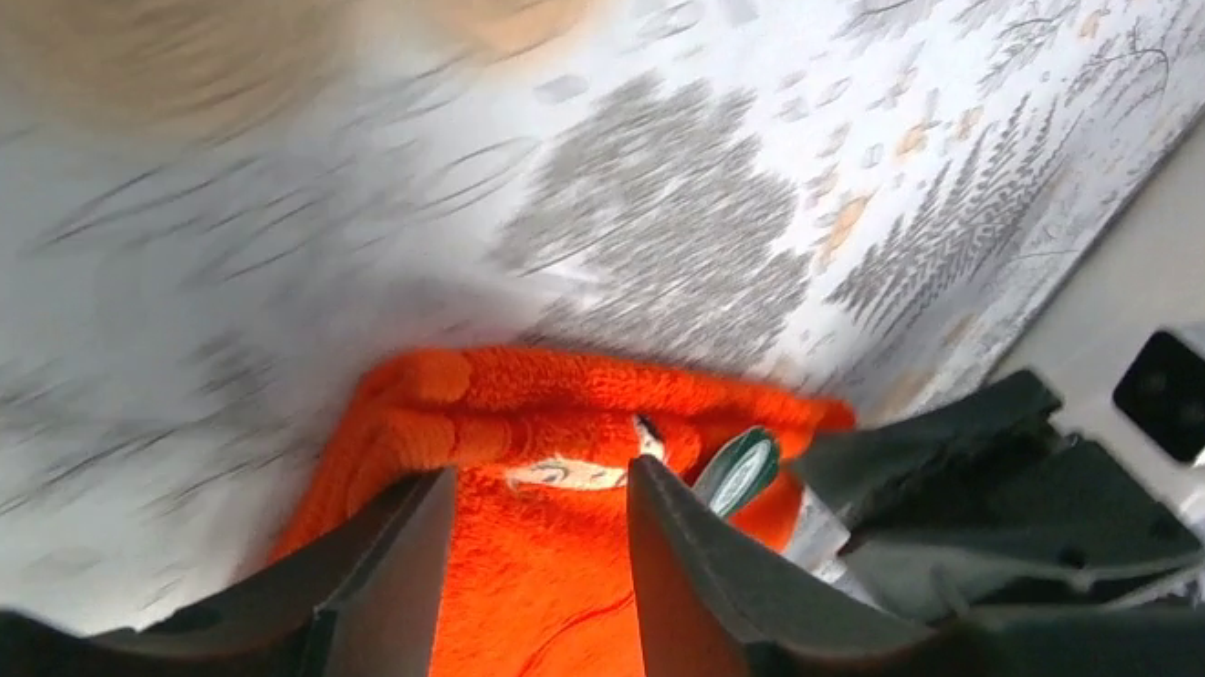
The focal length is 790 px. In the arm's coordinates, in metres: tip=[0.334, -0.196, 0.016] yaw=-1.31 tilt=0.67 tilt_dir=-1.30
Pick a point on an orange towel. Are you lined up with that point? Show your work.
Orange towel: pixel (537, 418)
Where the gripper would land if lowered straight down: (523, 452)
Gap right in the image ≈ 0.005 m
Gap up in the image ≈ 0.004 m
Image right, in the arm's axes = (cos(yaw), sin(yaw)) = (cos(-1.31), sin(-1.31)) = (0.258, -0.966)
Image up, in the arm's axes = (-sin(yaw), cos(yaw)) = (0.966, 0.258)
Move = gap right × image right + gap up × image up = 0.005 × (0.258, -0.966) + 0.004 × (0.966, 0.258) = (0.005, -0.004) m
Goal = tip + move = (0.334, -0.196) + (0.005, -0.004) = (0.339, -0.200) m
Distance to move = √(0.005² + (-0.004)²) = 0.006 m
Lined up (within 0.02 m)? 0.006 < 0.02, so yes
